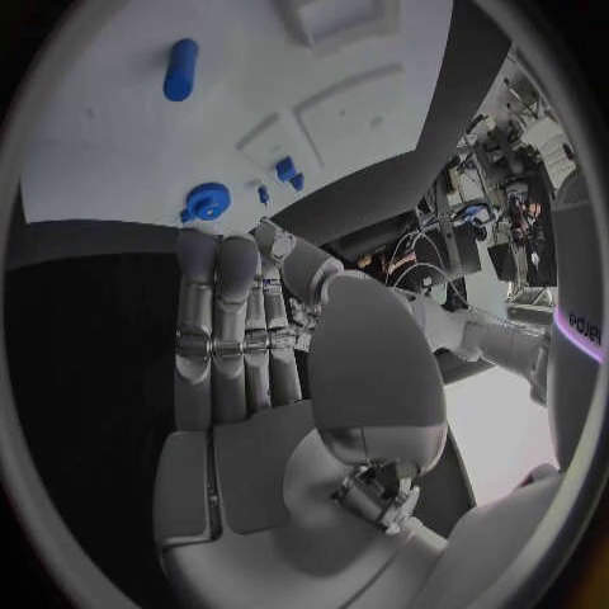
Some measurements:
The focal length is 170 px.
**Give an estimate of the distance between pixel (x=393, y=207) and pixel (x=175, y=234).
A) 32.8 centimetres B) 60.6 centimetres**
B

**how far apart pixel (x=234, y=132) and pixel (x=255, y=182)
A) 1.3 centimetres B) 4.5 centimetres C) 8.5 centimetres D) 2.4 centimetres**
C

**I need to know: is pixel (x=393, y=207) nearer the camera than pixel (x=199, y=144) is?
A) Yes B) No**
B

